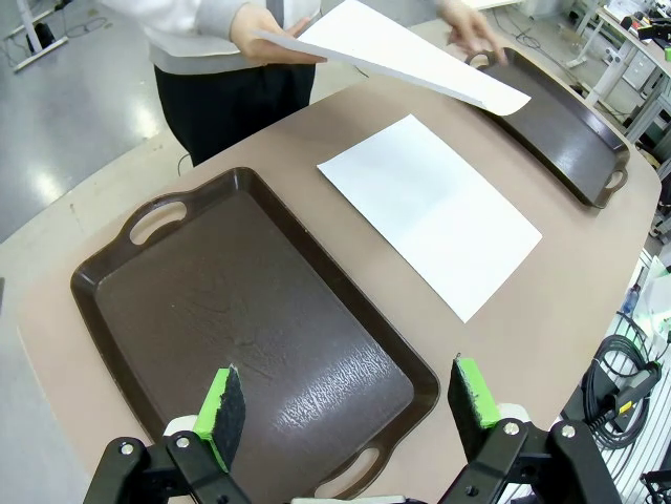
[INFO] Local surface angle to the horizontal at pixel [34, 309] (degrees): 0
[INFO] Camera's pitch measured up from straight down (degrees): 27
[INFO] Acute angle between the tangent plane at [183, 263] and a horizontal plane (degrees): 0
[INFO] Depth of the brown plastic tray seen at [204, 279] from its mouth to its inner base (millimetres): 21
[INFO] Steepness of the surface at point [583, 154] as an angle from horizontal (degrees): 1
